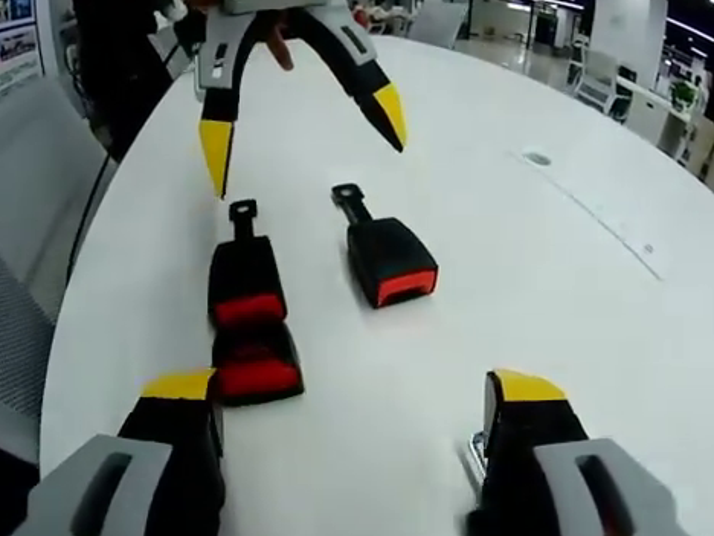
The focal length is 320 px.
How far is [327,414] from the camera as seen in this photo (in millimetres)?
171

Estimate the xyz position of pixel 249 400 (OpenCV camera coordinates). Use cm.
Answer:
(-6.2, 7.9, 17.1)

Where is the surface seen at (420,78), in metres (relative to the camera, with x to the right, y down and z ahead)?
(0.171, -0.485, 0.724)

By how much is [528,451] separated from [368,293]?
170 mm

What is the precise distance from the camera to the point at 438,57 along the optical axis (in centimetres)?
100.7

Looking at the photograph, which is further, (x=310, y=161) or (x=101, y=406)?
(x=310, y=161)

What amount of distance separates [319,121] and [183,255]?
13.20 inches

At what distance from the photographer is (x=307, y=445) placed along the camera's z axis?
0.158 m

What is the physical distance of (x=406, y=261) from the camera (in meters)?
0.217

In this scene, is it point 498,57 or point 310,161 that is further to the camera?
point 498,57

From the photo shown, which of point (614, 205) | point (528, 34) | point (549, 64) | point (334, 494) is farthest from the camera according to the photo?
point (528, 34)

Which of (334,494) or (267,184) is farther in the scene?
(267,184)

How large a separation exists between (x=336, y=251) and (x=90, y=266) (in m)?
0.247

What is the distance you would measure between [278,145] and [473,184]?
0.865 feet

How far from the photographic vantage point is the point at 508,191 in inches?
13.47

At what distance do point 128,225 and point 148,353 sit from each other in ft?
0.582

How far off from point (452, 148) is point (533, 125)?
26.9 centimetres

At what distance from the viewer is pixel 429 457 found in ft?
0.502

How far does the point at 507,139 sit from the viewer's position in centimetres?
45.7

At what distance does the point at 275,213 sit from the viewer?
30.3 centimetres

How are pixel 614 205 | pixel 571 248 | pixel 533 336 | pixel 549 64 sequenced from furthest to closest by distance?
pixel 549 64 > pixel 614 205 > pixel 571 248 > pixel 533 336

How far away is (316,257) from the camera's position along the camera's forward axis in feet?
0.856

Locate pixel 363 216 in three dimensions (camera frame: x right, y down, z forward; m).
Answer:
(0.006, -0.046, 0.287)
